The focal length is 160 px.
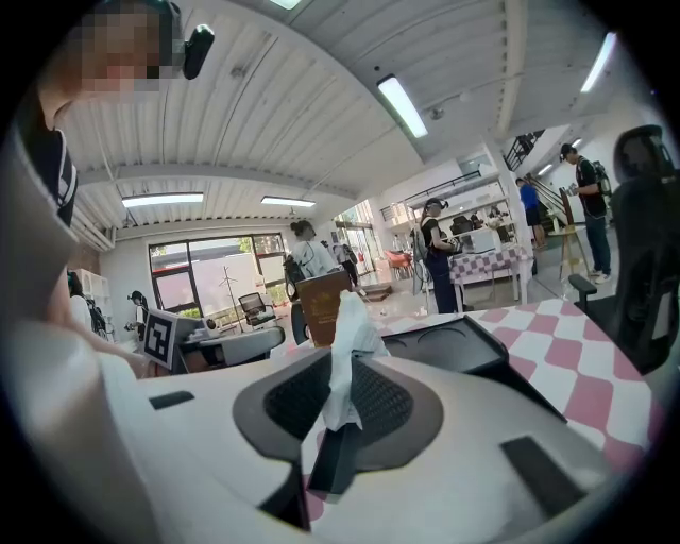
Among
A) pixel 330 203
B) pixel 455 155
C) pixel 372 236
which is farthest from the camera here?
pixel 372 236

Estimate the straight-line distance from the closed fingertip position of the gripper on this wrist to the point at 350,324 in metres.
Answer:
0.021

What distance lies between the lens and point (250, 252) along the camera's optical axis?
415.4 cm

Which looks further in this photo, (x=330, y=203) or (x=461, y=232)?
(x=330, y=203)

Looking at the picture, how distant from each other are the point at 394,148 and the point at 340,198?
1799 mm

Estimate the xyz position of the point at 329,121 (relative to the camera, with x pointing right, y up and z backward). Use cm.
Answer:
(-12.7, 195.7, -170.2)

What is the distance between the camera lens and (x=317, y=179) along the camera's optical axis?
10.125ft

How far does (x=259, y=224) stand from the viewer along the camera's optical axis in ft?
13.598

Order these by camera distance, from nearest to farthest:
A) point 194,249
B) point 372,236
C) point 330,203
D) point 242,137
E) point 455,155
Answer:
point 242,137
point 455,155
point 194,249
point 330,203
point 372,236

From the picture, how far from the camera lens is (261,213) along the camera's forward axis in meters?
3.918

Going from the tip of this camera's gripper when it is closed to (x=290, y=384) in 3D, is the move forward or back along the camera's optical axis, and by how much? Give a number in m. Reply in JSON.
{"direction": "back", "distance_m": 0.037}

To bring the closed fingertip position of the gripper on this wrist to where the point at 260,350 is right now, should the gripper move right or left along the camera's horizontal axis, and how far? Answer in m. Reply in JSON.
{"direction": "left", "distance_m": 0.088}

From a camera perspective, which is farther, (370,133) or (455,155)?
(455,155)

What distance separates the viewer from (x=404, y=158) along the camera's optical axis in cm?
283.4

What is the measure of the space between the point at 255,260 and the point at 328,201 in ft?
8.713

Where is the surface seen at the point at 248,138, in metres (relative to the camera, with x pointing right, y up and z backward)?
(-1.191, 1.686, -1.582)

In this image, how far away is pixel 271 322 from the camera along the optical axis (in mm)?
3450

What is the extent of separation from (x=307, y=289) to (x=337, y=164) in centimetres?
303.0

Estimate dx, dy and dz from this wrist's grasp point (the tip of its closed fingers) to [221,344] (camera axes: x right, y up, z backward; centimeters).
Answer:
(-13.3, -3.9, -4.7)

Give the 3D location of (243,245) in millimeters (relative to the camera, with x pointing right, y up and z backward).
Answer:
(-2652, 604, -4045)

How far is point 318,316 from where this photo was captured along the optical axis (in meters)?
0.472

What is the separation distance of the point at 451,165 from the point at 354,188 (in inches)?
211.68

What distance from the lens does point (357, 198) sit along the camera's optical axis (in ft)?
13.575

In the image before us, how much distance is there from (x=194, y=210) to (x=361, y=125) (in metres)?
3.554

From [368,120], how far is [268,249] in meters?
4.067

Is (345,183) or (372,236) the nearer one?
(345,183)

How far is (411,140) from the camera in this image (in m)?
2.269
